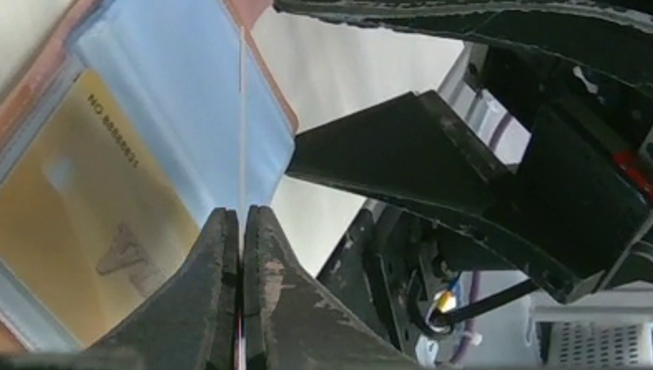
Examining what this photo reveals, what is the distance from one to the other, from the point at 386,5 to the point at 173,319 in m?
0.143

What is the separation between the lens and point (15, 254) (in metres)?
0.153

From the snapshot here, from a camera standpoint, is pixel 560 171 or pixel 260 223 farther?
pixel 560 171

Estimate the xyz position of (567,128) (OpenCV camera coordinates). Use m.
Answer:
(0.080, -0.019, 0.249)

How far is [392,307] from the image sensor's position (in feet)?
1.207

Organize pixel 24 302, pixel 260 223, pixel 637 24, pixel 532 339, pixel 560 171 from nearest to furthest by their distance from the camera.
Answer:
pixel 260 223 < pixel 24 302 < pixel 637 24 < pixel 560 171 < pixel 532 339

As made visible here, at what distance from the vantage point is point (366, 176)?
276 mm

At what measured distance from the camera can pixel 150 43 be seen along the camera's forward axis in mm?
202

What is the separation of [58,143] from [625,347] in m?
0.723

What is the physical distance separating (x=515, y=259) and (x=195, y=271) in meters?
0.192

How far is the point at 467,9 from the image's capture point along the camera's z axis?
0.205m

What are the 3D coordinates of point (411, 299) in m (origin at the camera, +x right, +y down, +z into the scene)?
(0.042, 0.058, 0.380)

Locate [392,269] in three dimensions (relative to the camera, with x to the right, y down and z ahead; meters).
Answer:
(0.032, 0.042, 0.372)

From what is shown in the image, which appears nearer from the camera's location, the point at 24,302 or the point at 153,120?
the point at 24,302

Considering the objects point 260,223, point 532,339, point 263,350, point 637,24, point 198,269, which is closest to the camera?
point 263,350

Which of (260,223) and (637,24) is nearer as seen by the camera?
(260,223)

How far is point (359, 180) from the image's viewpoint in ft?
0.904

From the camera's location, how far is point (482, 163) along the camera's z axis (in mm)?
281

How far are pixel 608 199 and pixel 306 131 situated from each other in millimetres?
112

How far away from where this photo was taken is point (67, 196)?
0.169m

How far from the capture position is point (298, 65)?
31.2cm

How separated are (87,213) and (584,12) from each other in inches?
5.42

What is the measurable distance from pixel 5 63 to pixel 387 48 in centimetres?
29.6
